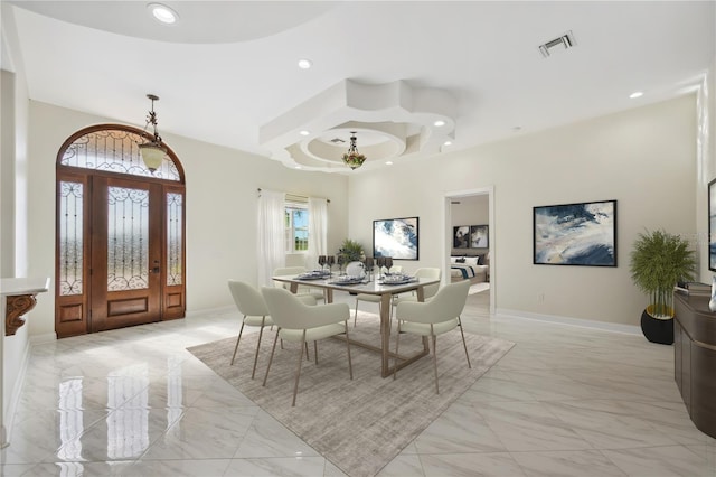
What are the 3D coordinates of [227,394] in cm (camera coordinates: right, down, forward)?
(-109, 131, 254)

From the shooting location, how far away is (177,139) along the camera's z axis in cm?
501

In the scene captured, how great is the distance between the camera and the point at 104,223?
432 cm

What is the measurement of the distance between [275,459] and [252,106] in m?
3.74

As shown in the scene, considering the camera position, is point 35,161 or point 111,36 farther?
point 35,161

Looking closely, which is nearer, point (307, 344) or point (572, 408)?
point (572, 408)

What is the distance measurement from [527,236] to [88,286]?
6.60 m

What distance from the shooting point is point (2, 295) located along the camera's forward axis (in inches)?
61.0

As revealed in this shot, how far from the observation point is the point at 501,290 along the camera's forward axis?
524 cm

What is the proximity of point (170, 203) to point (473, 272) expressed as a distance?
7.33 metres

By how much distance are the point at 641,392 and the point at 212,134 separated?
241 inches

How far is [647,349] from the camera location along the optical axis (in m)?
3.48

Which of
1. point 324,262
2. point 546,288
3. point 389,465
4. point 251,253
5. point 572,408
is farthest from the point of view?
point 251,253

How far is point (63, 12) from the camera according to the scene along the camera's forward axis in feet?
6.66

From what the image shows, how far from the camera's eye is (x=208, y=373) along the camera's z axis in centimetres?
296

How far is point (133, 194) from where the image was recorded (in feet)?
15.1

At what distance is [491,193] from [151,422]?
5.43m

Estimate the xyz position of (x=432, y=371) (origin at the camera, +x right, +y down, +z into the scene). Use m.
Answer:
(0.73, 1.29, 2.96)

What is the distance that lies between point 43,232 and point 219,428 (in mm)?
3740

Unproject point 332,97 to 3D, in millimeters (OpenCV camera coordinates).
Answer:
(-271, -1512, 3264)

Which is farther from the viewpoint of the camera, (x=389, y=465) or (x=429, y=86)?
(x=429, y=86)

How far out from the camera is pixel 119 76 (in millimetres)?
3203

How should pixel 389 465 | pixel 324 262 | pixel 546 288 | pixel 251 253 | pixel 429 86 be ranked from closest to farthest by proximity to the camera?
pixel 389 465 → pixel 429 86 → pixel 324 262 → pixel 546 288 → pixel 251 253
